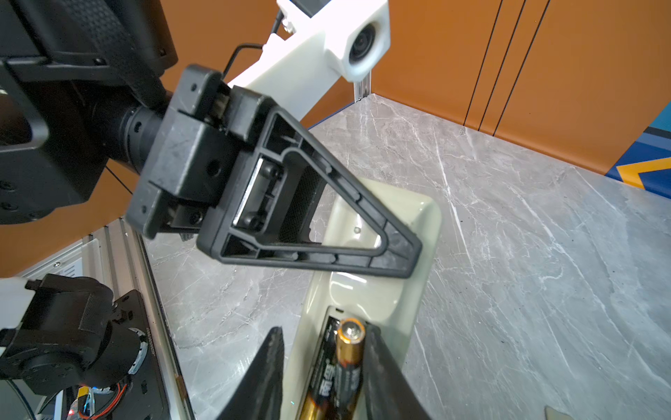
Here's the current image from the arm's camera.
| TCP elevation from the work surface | 23.6 centimetres |
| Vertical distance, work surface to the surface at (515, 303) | 0.0 centimetres |
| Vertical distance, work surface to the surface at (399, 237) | 25.9 centimetres |
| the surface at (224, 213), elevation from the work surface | 27.1 centimetres |
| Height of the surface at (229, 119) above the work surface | 29.7 centimetres |
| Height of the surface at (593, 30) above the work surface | 18.7 centimetres |
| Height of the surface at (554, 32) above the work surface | 18.0 centimetres |
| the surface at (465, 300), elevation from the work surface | 0.0 centimetres |
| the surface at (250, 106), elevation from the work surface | 30.0 centimetres |
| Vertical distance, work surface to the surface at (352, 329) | 23.9 centimetres |
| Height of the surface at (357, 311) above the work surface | 23.5 centimetres |
